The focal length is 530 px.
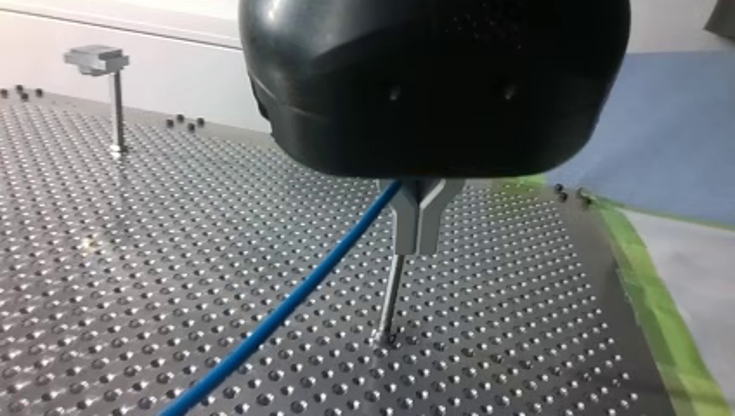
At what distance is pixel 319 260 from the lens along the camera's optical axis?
45.0 cm

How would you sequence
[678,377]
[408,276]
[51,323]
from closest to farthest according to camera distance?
1. [51,323]
2. [678,377]
3. [408,276]

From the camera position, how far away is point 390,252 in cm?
47.9

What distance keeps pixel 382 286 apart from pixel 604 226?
323 mm

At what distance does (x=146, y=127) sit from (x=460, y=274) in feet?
1.523

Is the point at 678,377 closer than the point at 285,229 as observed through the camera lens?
Yes

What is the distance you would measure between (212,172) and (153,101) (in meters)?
0.766

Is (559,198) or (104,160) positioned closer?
(104,160)

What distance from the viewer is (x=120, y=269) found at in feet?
1.304

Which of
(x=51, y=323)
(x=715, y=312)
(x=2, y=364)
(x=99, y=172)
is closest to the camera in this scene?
(x=2, y=364)

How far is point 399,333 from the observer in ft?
1.235

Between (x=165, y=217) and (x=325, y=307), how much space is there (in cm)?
18.9

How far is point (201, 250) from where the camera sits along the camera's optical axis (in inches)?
17.29

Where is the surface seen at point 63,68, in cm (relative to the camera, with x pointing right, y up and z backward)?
(-72.3, 36.4, -123.1)

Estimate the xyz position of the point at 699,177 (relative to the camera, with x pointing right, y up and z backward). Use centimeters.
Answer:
(52.3, 7.5, -84.8)

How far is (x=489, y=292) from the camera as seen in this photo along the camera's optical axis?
445 mm

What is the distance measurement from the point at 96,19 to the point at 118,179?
83.8cm

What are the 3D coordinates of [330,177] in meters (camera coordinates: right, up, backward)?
(-0.052, 0.056, -0.626)

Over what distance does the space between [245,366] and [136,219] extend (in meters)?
0.214

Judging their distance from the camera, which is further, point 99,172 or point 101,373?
point 99,172

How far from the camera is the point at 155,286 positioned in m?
0.385

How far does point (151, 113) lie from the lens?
0.741 meters

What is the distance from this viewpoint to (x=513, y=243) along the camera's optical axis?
53.7 cm
